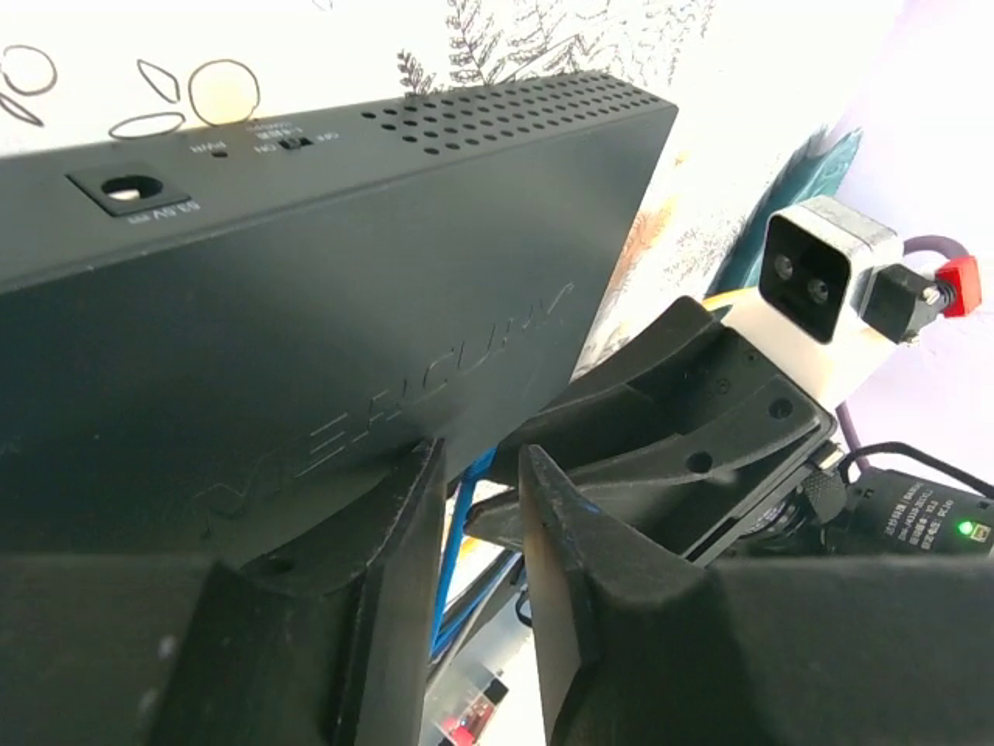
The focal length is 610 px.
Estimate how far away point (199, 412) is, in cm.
8.3
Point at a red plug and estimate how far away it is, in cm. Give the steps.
Location: (960, 272)
Edge pixels: (954, 260), (965, 313)
Size in pixels = sqrt((965 - 954)^2 + (313 - 260)^2) = 54 px
Physical size ≈ 1.9 cm
Distance = focal length * physical size / size in pixels = 610 * 1.9 / 54 = 21.5 cm
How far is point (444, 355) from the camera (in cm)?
13.0
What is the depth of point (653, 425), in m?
0.254
